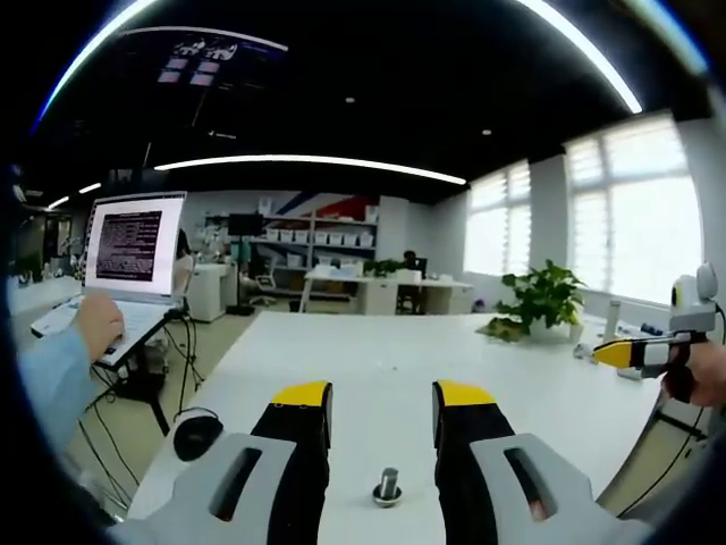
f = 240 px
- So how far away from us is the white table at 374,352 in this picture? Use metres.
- 0.76 metres
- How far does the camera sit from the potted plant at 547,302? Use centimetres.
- 78 centimetres
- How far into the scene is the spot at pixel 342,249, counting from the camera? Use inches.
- 230 inches
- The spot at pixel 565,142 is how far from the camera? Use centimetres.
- 198 centimetres
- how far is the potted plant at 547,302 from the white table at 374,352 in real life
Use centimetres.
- 70 centimetres
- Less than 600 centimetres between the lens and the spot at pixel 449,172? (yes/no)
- yes
